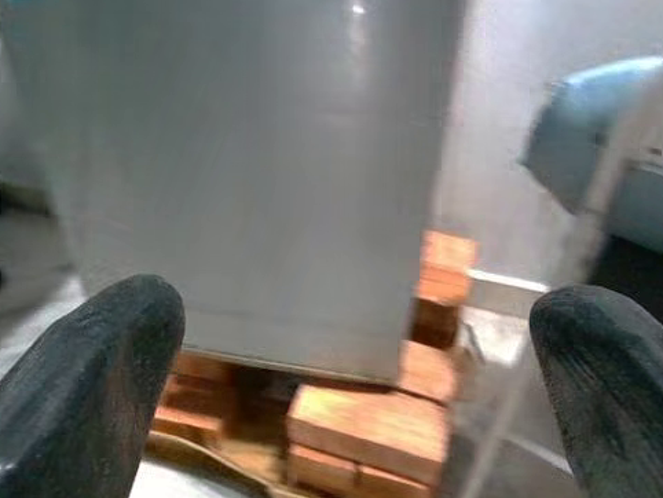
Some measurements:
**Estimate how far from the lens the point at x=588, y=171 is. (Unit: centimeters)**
Around 57 cm

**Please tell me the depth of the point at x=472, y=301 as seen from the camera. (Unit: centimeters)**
Around 115 cm

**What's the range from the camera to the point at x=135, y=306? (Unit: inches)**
Around 3 in

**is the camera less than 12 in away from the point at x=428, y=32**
No

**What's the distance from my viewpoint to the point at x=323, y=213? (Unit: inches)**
Around 24 in

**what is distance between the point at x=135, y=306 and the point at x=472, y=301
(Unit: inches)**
Around 44 in

